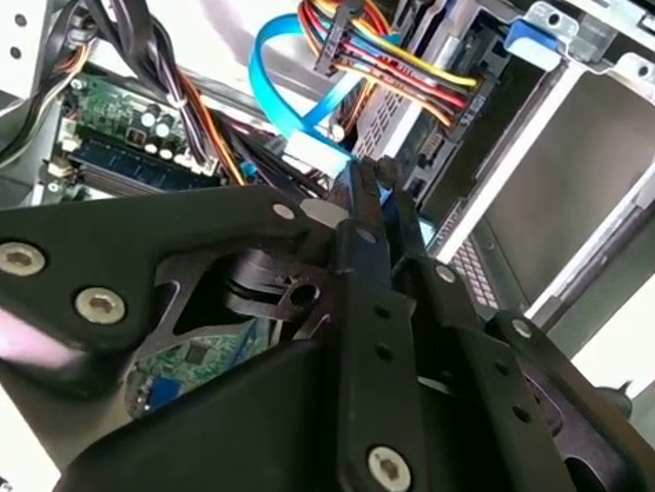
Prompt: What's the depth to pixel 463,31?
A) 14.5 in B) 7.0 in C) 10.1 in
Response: B

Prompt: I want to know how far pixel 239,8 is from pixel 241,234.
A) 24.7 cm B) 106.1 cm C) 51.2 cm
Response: A

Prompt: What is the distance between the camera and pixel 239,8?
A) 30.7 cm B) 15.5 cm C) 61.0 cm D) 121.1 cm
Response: A

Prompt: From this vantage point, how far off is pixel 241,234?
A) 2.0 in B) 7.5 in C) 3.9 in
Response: C

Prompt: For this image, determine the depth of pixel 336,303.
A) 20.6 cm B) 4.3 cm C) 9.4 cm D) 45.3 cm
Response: C

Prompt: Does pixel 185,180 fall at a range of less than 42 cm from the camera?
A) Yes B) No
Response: A

